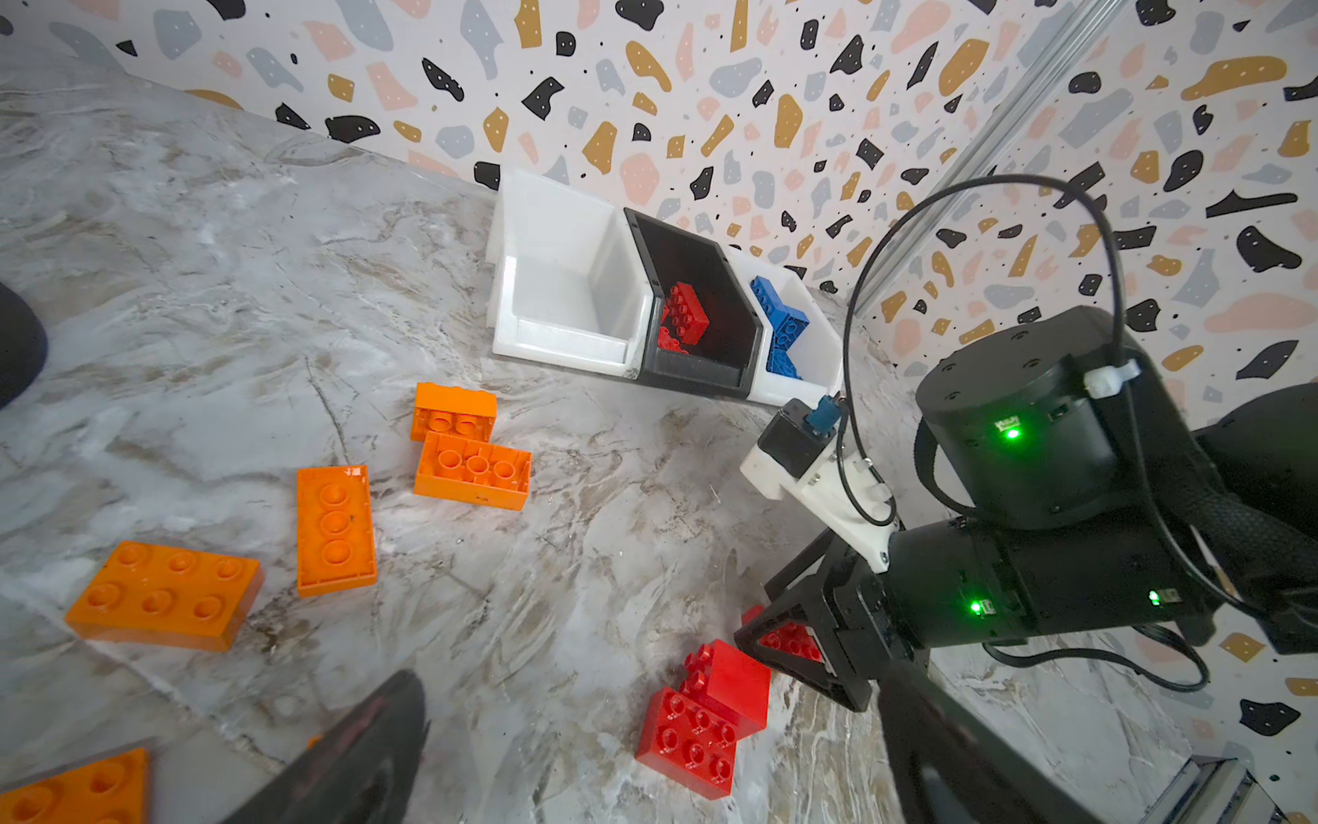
When the blue lego at (789,321) is moved over to the red lego at (688,739), does it end up farther from the camera or closer to it?
Answer:
closer
To drag the red lego at (688,739) across to the blue lego at (789,321), does it go up or down in the image?
Answer:
up
